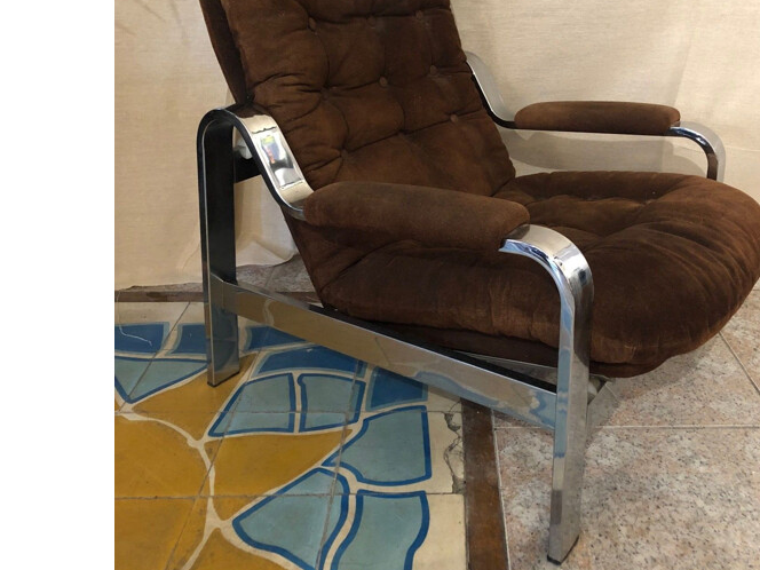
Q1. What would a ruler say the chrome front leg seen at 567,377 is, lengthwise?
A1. I make the chrome front leg seen at 567,377 about 1.6 feet.

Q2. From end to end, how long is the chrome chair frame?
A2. Around 2.5 feet, longest side.

